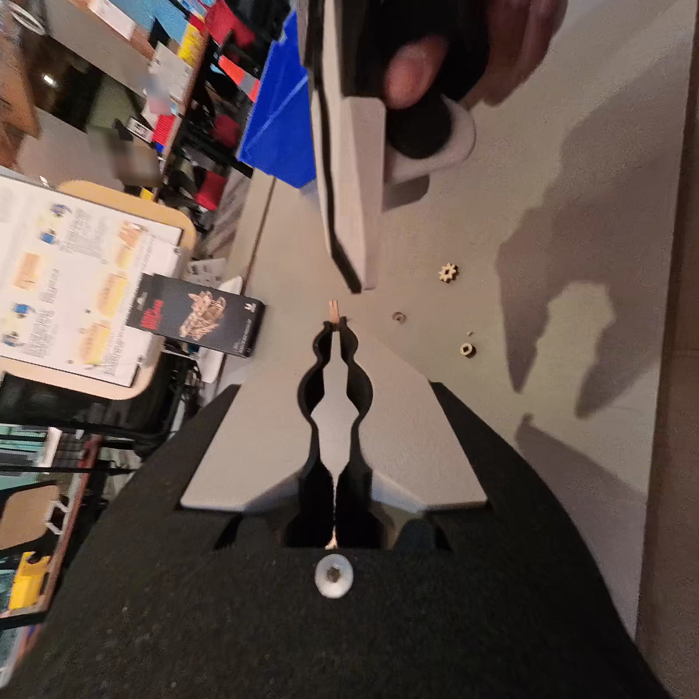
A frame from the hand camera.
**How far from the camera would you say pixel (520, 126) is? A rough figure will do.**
Maybe 24 cm.

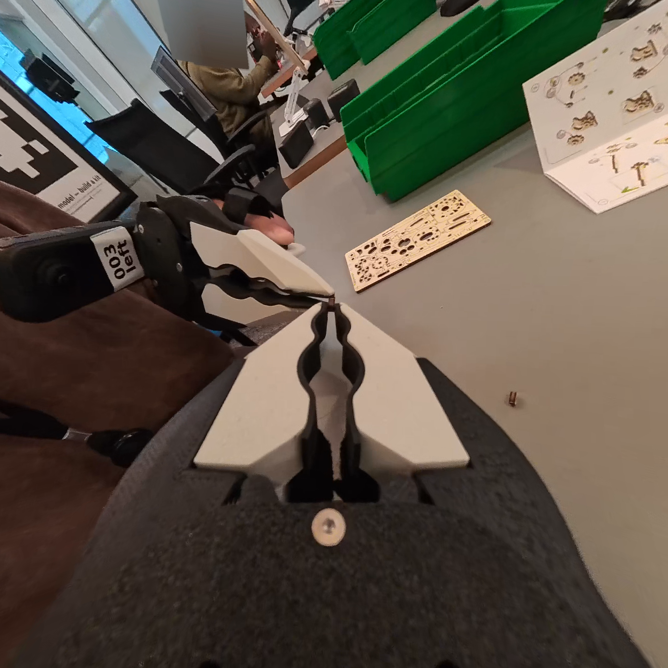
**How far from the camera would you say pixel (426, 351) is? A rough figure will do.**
Maybe 25 cm.

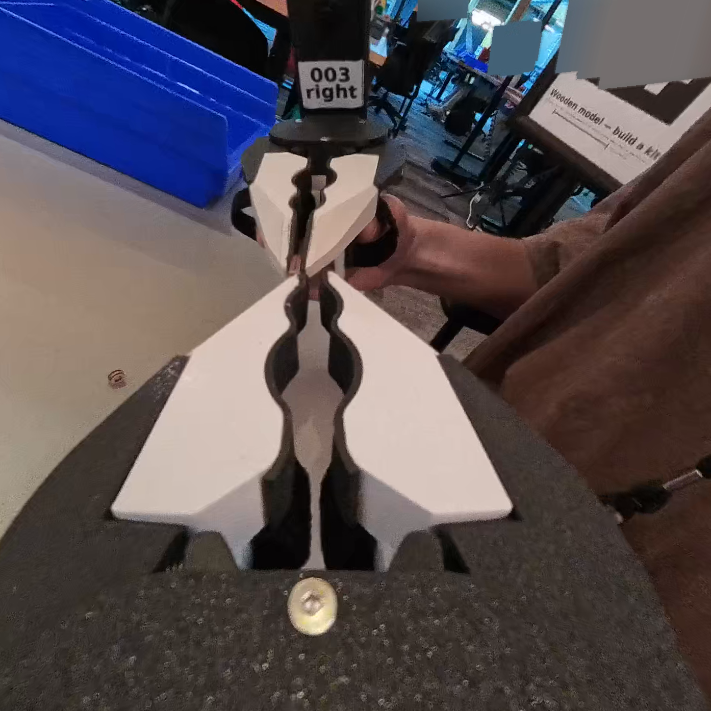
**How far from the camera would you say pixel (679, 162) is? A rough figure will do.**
Maybe 30 cm.

